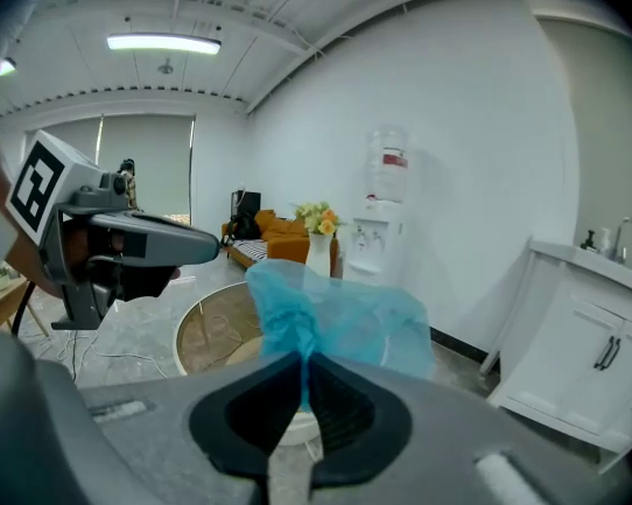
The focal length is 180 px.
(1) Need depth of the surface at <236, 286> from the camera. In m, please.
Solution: The surface at <236, 286> sits about 0.68m away.
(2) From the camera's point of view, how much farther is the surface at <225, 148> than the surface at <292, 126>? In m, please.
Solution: My estimate is 0.85m.
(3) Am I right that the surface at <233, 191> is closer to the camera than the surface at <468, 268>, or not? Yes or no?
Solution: no
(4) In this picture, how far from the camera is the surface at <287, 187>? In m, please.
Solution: 2.31m from the camera.
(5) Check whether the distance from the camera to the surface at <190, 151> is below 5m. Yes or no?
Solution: yes
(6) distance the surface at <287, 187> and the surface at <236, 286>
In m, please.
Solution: Close to 1.94m.
